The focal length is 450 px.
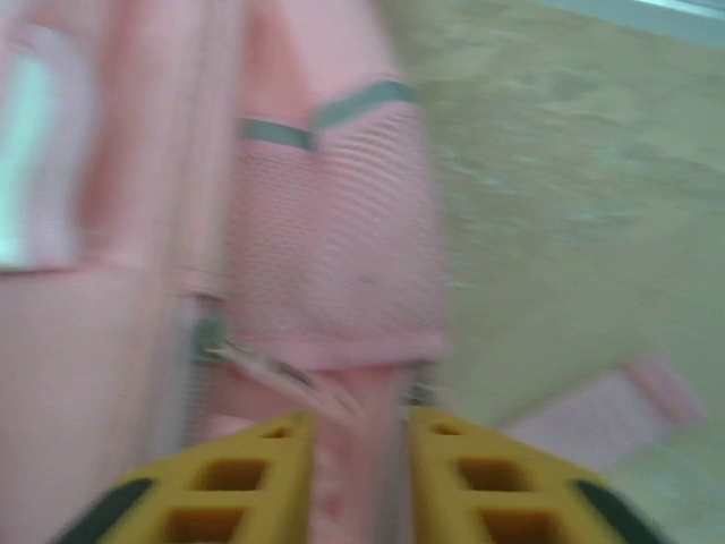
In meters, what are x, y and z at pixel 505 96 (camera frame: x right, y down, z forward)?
(0.067, -0.079, 0.204)

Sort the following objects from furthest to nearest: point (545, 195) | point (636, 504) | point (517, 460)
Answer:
point (545, 195) > point (636, 504) > point (517, 460)

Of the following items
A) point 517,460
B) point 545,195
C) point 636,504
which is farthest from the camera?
point 545,195

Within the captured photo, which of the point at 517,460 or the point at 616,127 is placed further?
the point at 616,127

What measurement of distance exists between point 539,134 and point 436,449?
0.17 metres

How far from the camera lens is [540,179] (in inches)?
7.48

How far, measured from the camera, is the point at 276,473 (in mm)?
67

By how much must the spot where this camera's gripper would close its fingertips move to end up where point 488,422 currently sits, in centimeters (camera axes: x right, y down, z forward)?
(4.6, 2.2, 6.8)

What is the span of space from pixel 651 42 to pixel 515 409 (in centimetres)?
18.4

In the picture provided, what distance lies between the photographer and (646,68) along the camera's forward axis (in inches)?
8.06

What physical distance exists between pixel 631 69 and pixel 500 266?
11.8 centimetres

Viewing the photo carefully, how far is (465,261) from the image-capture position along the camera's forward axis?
181 mm

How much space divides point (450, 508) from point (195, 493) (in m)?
0.04

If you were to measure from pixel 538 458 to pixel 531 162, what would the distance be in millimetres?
151

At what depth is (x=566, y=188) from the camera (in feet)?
0.62

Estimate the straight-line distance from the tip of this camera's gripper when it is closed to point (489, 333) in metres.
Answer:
0.09

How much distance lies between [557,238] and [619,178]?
40mm

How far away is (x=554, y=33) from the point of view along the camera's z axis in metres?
0.21

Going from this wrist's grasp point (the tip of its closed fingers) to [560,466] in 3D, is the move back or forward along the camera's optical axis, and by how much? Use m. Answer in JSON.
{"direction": "back", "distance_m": 0.026}

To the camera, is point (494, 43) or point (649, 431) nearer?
point (649, 431)

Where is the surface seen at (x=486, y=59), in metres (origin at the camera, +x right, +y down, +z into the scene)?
(0.060, -0.100, 0.211)

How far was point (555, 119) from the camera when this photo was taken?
199mm

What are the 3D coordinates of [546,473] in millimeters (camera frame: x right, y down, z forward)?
(28, 31, 67)

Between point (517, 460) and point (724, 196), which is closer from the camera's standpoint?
point (517, 460)

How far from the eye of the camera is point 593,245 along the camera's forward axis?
17.9cm

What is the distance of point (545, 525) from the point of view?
2.37 inches

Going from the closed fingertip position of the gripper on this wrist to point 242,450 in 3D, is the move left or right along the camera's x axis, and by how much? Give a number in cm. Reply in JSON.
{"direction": "left", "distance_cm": 2.0}
